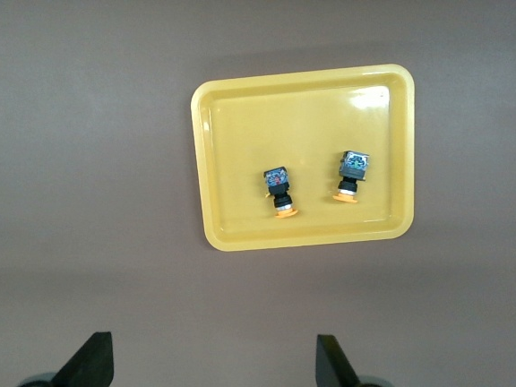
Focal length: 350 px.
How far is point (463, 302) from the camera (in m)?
0.593
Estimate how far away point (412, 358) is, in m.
0.615
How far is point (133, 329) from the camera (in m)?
0.622
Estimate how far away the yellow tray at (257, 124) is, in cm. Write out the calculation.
Physical size ≈ 33.5 cm
Edge pixels: (198, 167), (413, 149)
Apparent size = sqrt((413 - 198)^2 + (167 - 149)^2) = 216 px
Distance = focal length * physical size / apparent size = 350 * 33.5 / 216 = 54.3 cm
